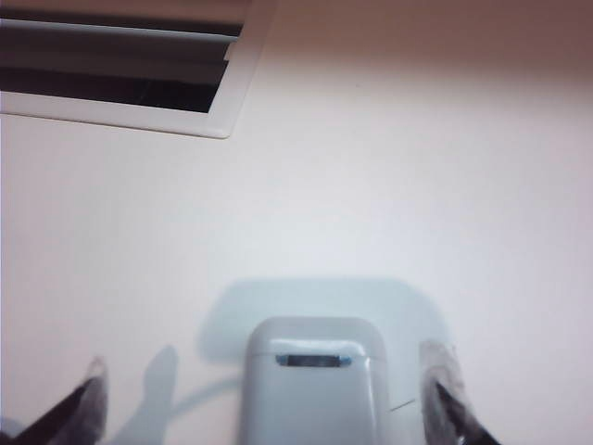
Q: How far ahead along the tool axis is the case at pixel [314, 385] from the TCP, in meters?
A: 0.016
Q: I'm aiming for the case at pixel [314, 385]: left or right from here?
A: right
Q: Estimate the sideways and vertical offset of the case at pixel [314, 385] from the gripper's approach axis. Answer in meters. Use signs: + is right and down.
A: (0.012, 0.021)
